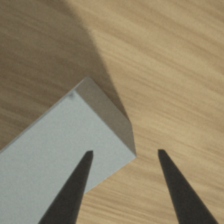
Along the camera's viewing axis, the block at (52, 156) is 11.9 centimetres out.
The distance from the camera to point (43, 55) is 14.8 centimetres.
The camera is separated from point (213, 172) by 17.9 centimetres.
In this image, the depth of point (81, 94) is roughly 10.8 centimetres.
